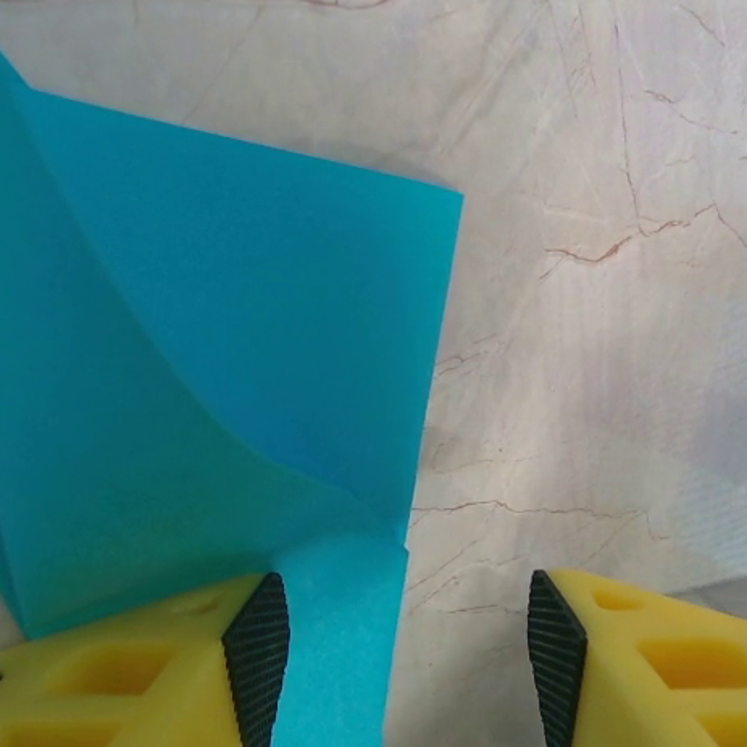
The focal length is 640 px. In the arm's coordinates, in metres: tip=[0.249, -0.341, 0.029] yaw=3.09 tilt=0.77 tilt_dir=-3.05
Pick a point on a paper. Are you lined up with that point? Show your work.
Paper: pixel (165, 344)
Going straight down, the gripper lands at: (351, 565)
Error right in the image ≈ -0.024 m
Error up in the image ≈ 0.043 m
Image right, in the arm's axes = (cos(yaw), sin(yaw)) = (cos(3.09), sin(3.09)) = (-0.999, 0.052)
Image up, in the arm's axes = (-sin(yaw), cos(yaw)) = (-0.052, -0.999)
Move = error right × image right + error up × image up = -0.024 × (-0.999, 0.052) + 0.043 × (-0.052, -0.999) = (0.022, -0.044) m
Goal = tip + move = (0.249, -0.341) + (0.022, -0.044) = (0.271, -0.385) m
Distance to move = √(0.022² + (-0.044)²) = 0.049 m
Lined up (within 0.02 m)? 0.049 ≥ 0.02, so no
